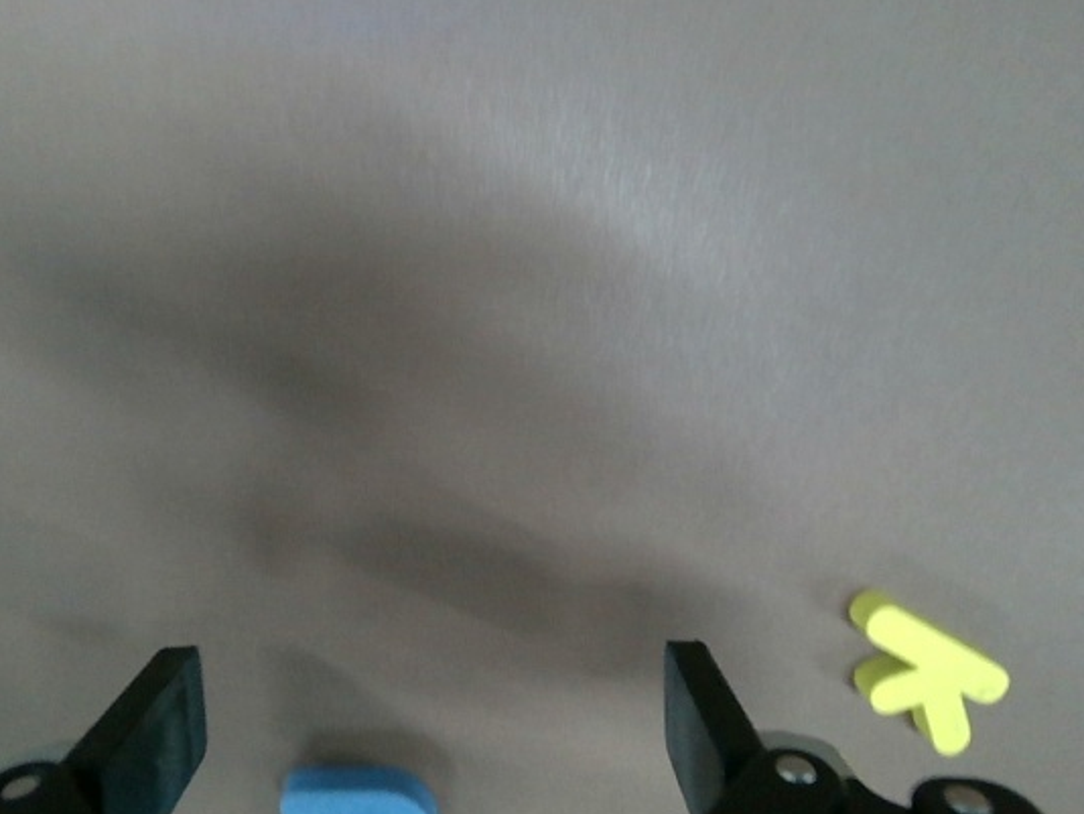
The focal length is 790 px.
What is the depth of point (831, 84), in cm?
15.3
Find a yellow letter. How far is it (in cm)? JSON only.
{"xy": [928, 666], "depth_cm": 16.6}
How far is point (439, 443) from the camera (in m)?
0.163
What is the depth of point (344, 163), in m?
0.154
